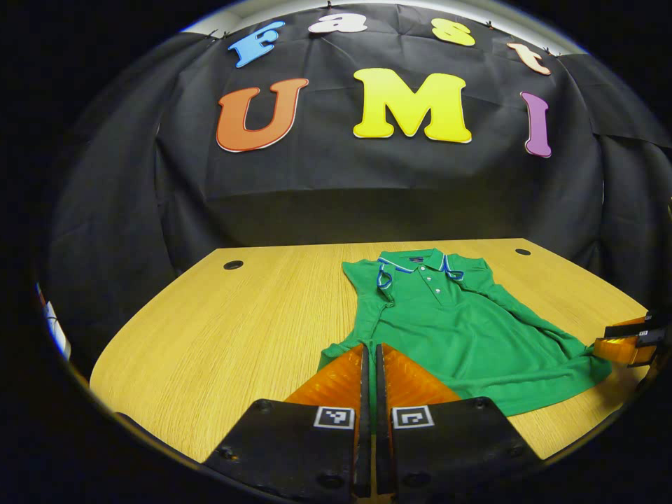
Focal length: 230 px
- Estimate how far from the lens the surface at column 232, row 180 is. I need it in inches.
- 22.9 inches
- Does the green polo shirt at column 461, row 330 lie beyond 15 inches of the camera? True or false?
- False
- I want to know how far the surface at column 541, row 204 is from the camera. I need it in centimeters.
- 47.7 centimeters
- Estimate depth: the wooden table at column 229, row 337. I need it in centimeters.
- 28.1 centimeters
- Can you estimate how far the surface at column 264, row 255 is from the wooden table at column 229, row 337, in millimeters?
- 330 millimeters
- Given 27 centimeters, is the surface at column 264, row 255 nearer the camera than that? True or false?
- False
